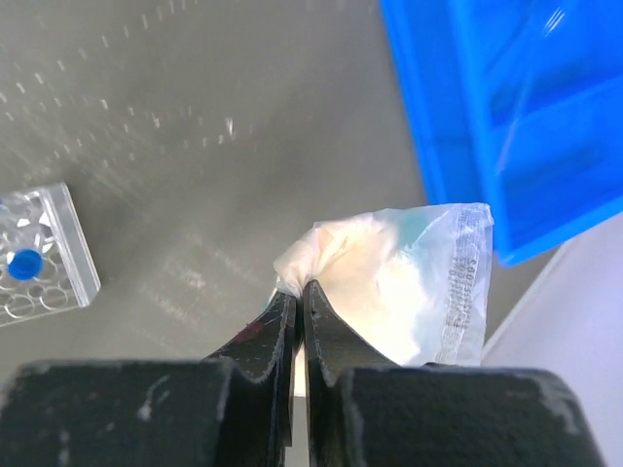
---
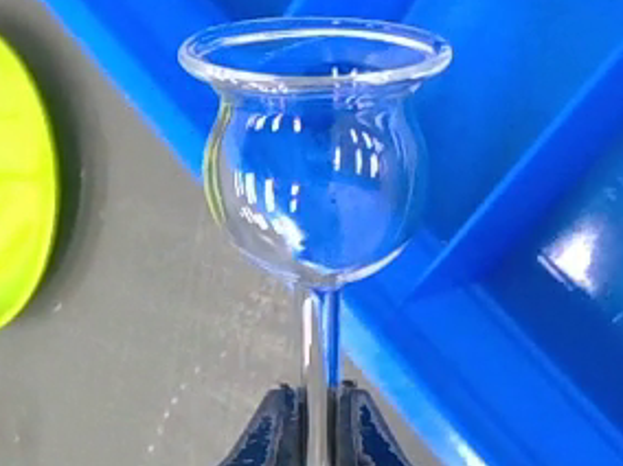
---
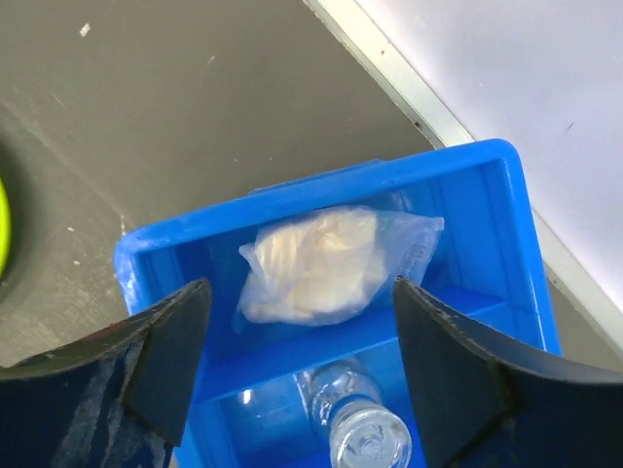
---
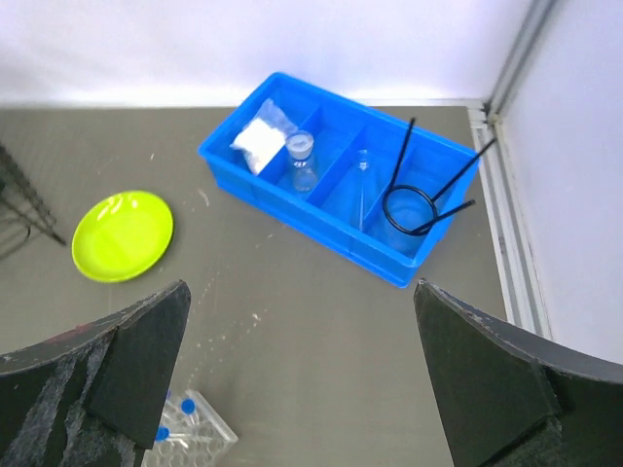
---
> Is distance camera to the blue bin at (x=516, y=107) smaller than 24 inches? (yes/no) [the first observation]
Yes
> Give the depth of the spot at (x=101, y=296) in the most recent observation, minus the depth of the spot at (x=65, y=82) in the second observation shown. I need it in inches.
5.6 inches
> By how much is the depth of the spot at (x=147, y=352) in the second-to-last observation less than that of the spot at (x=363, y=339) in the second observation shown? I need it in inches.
5.2 inches
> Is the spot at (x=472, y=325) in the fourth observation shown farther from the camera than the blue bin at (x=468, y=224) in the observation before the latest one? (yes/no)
No
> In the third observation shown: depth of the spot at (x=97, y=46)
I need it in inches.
Around 9.1 inches
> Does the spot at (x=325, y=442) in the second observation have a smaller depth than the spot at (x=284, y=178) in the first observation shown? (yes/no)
Yes
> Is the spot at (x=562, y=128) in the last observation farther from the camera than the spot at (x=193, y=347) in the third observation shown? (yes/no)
Yes
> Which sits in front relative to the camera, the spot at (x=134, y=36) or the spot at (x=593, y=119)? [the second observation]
The spot at (x=593, y=119)
